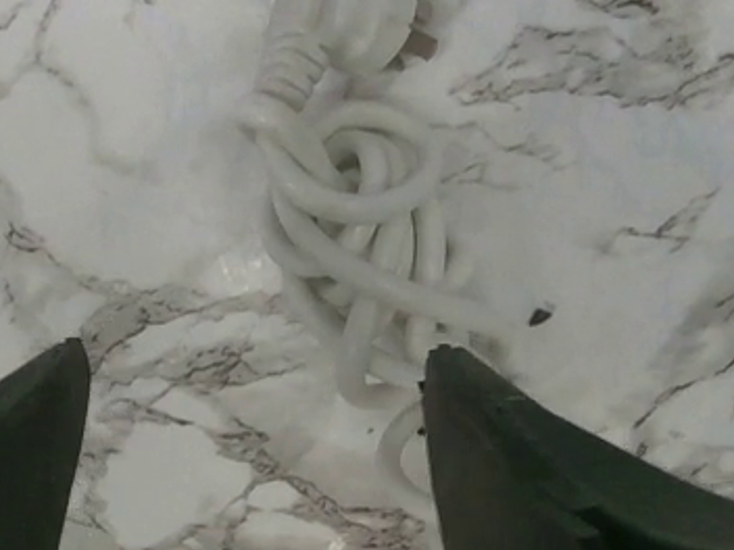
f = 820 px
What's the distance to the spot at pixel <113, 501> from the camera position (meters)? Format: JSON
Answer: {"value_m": 0.276}
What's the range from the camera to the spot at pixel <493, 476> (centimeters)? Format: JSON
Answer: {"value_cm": 10.2}
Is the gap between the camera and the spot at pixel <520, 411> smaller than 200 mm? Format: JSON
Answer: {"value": true}
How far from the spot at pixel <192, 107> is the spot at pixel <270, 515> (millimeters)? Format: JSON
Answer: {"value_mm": 133}
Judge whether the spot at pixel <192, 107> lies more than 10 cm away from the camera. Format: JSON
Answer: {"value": true}
